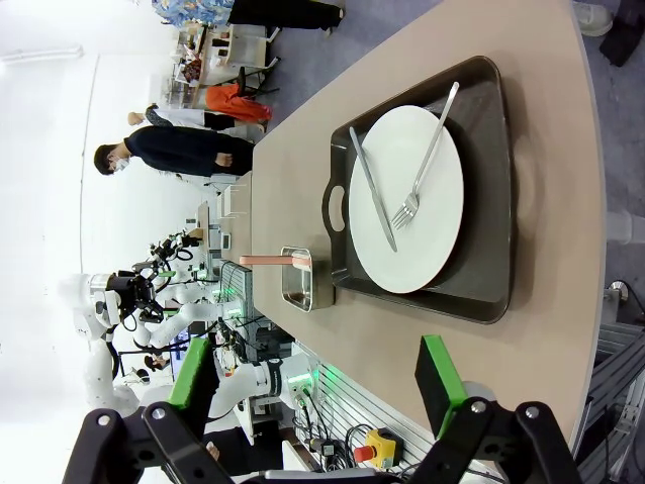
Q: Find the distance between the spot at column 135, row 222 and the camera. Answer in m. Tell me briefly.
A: Estimated at 4.13 meters.
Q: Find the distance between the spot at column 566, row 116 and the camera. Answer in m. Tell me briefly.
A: Estimated at 0.28 meters.
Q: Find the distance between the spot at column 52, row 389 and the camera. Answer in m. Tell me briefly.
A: Estimated at 3.47 meters.
